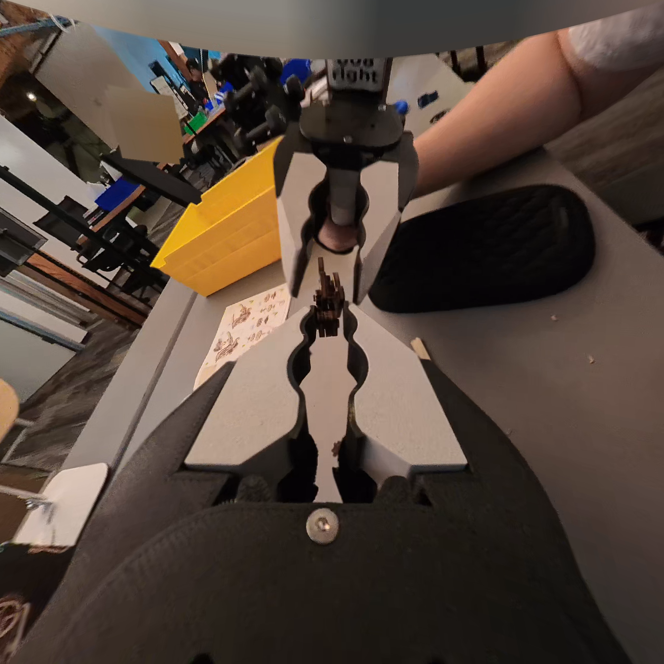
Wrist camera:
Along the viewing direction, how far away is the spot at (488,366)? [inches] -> The camera is 8.0 in from the spot at (488,366).
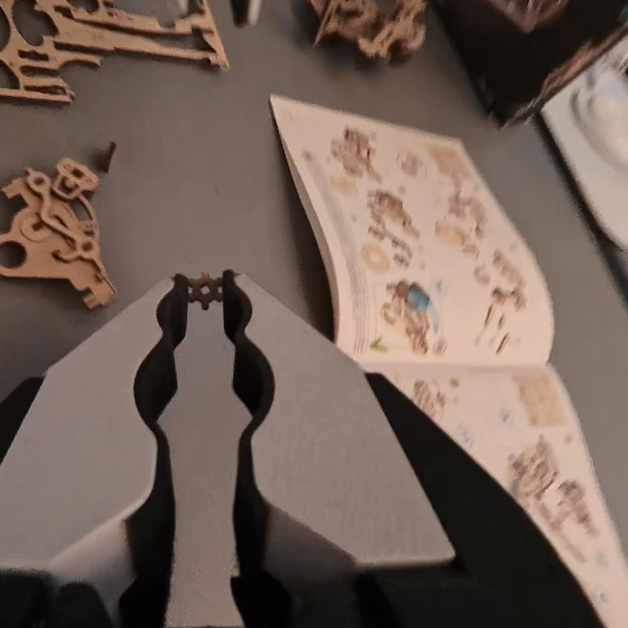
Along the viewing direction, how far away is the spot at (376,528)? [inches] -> The camera is 2.8 in from the spot at (376,528).
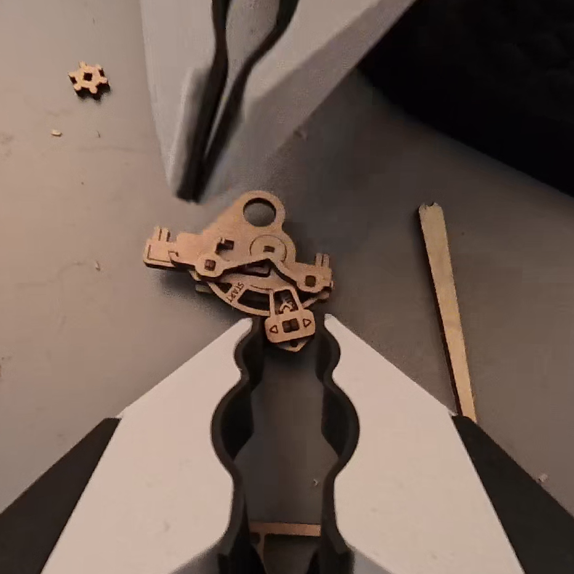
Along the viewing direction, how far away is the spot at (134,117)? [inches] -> The camera is 7.0 in from the spot at (134,117).
